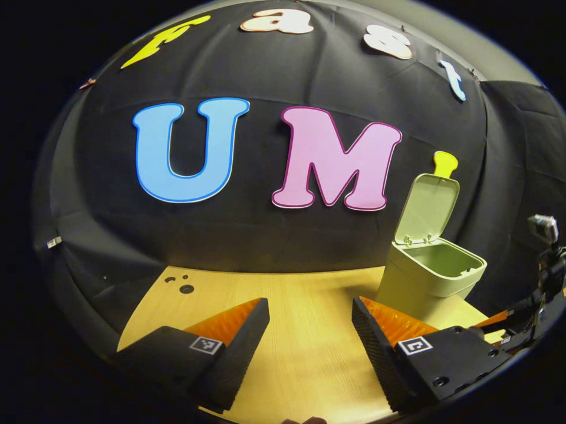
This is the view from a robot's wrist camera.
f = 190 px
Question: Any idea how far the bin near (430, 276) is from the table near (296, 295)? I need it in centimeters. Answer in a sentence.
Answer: My estimate is 41.1 cm.

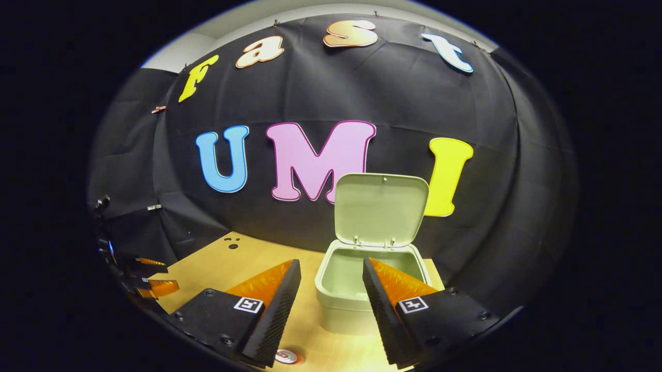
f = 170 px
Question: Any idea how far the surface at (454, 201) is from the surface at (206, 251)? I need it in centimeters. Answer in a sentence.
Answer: My estimate is 109.7 cm.

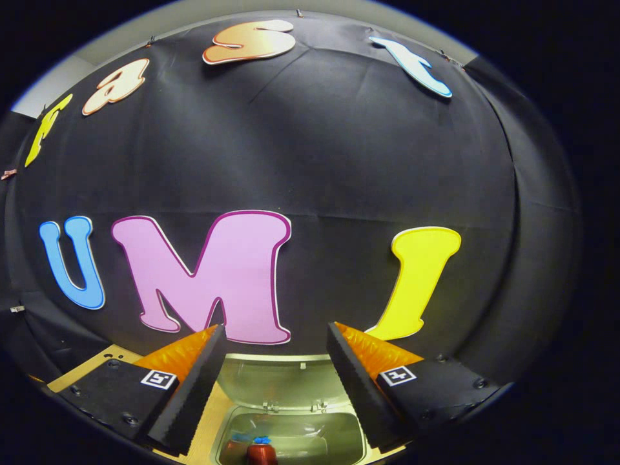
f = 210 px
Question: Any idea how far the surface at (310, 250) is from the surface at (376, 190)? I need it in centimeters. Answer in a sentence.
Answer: My estimate is 14.4 cm.

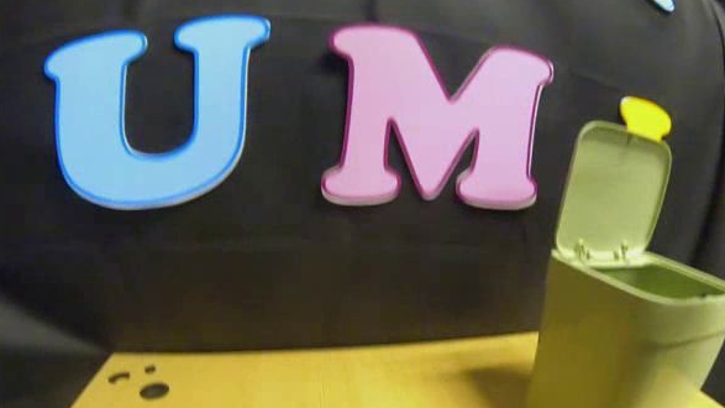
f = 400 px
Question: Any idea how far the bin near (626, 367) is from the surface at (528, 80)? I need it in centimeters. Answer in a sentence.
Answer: My estimate is 49.4 cm.

